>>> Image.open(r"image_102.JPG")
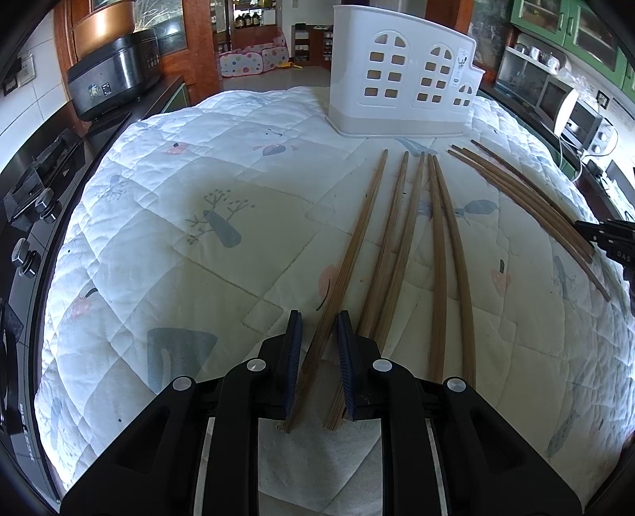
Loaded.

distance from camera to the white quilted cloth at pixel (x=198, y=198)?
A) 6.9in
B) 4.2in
A
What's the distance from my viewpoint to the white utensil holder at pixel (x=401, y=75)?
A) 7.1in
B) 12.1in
A
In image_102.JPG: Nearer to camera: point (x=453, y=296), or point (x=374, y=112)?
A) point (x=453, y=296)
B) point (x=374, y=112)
A
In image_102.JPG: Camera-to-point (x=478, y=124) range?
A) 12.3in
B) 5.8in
A
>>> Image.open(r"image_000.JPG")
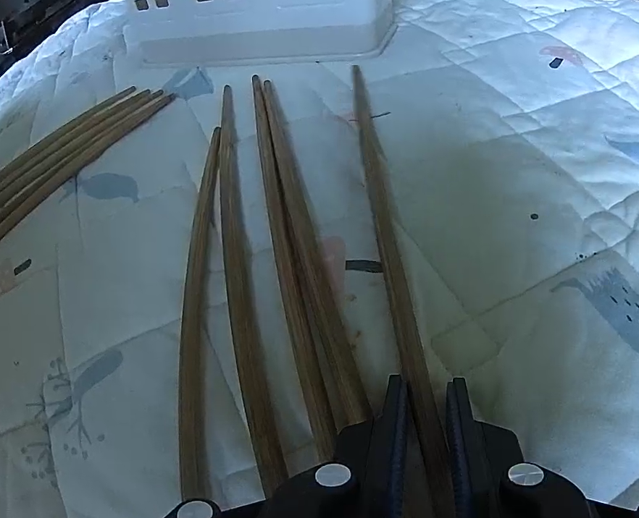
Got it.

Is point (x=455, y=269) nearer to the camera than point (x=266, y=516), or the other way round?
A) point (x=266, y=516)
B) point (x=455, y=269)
A
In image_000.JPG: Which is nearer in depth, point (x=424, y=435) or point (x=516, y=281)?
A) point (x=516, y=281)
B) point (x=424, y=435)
B
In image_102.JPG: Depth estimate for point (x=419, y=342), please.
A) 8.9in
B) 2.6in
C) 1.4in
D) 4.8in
D
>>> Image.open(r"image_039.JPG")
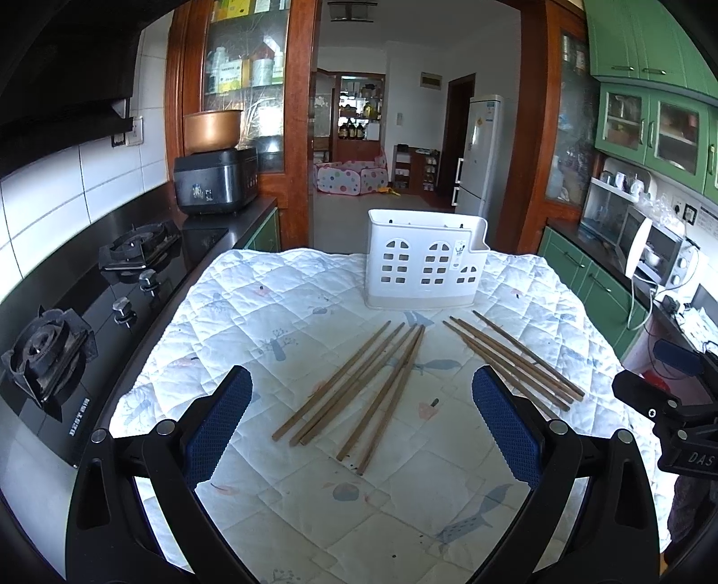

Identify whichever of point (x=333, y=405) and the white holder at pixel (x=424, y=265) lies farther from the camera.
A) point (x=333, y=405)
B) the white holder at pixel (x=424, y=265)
B
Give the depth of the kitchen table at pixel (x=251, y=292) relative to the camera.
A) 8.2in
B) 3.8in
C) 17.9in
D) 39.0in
C
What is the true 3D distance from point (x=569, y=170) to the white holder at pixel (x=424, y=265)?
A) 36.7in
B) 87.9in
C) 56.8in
C
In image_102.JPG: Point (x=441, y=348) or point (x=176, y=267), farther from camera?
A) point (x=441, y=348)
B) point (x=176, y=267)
B
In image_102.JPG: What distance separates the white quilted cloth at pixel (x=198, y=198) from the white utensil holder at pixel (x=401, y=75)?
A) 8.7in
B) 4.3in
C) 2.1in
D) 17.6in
A
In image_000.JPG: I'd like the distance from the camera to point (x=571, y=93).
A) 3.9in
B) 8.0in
B
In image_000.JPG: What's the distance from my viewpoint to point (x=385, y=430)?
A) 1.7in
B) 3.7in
B
